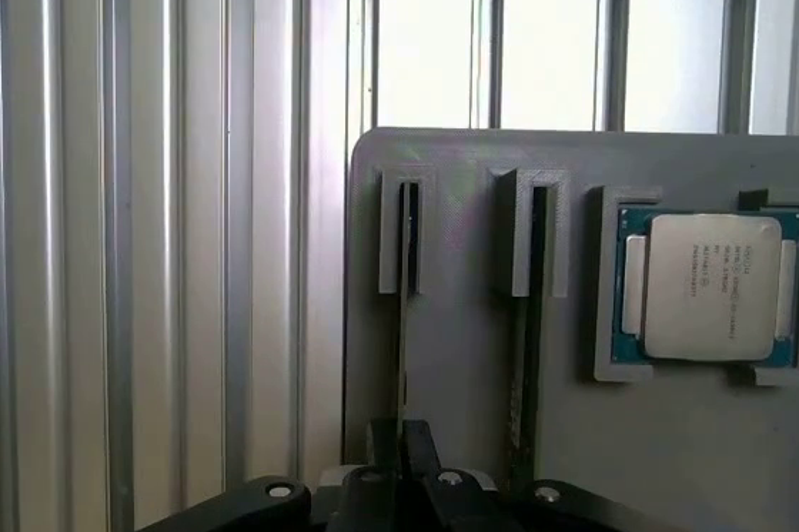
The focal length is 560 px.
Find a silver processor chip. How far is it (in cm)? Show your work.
Pixel: (714, 263)
Opposite edges: (707, 359), (717, 214)
Span in pixels = √((717 - 707)² + (359 - 214)²) = 145 px
Actual span ≈ 4.2 cm
Depth = focal length · actual span / span in pixels = 560 · 4.2 / 145 = 16.2 cm
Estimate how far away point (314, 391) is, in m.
0.185
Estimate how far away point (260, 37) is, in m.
0.181
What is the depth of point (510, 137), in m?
0.174
